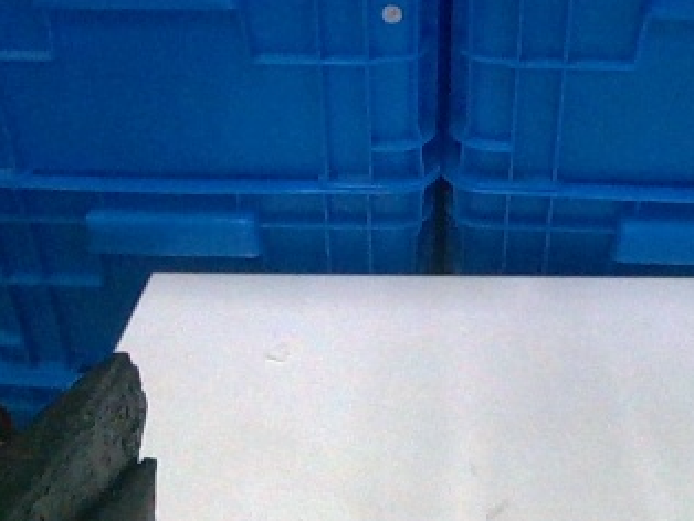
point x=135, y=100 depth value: 0.510 m.
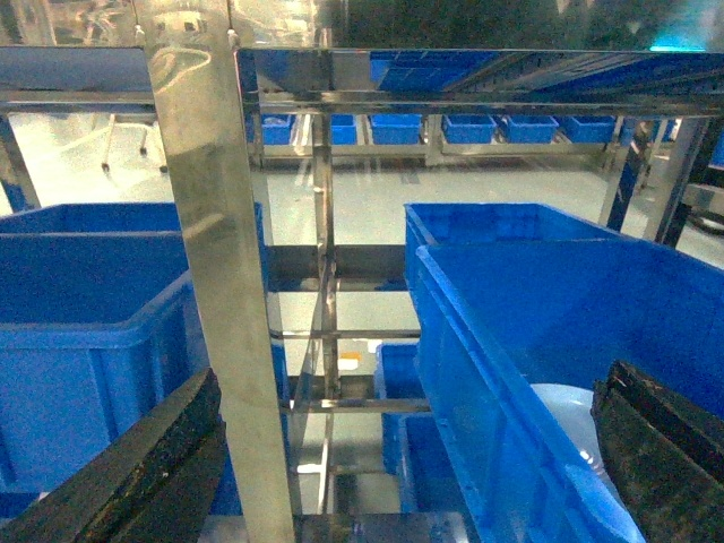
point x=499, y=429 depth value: 0.328 m.
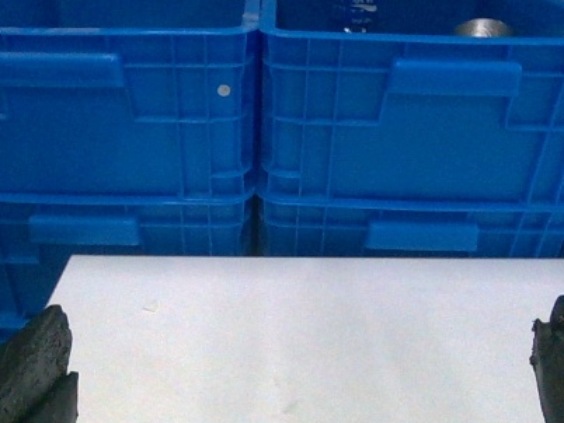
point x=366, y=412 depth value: 0.395 m.
